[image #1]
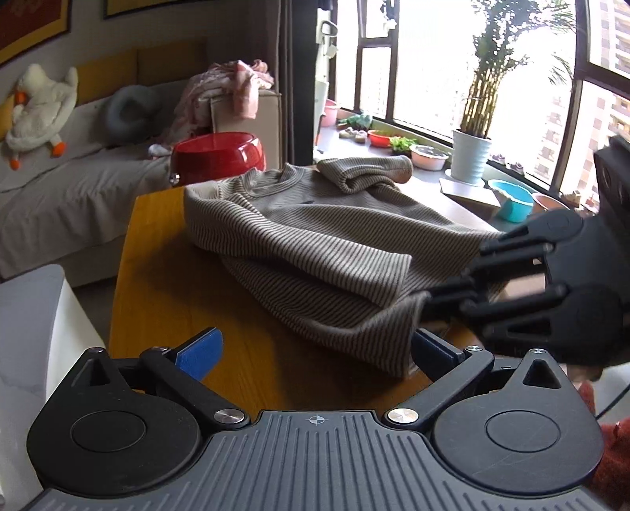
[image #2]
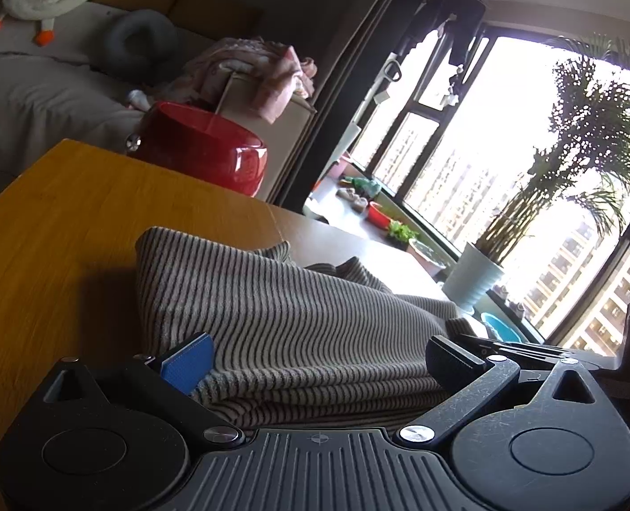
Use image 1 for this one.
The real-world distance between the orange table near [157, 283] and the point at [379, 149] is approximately 2.72 metres.
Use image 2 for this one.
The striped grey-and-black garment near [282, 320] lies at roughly 0.18 metres from the camera.
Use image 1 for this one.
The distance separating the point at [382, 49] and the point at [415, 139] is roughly 1.22 metres.
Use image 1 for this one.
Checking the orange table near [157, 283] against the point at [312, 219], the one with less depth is the orange table near [157, 283].
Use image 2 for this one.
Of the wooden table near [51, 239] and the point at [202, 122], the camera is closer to the wooden table near [51, 239].
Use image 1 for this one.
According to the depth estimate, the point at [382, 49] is 2.69 metres from the camera.
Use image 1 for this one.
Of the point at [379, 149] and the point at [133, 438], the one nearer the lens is the point at [133, 438].
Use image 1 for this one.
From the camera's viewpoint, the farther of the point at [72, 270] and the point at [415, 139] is the point at [415, 139].
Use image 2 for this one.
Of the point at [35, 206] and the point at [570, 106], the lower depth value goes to the point at [35, 206].
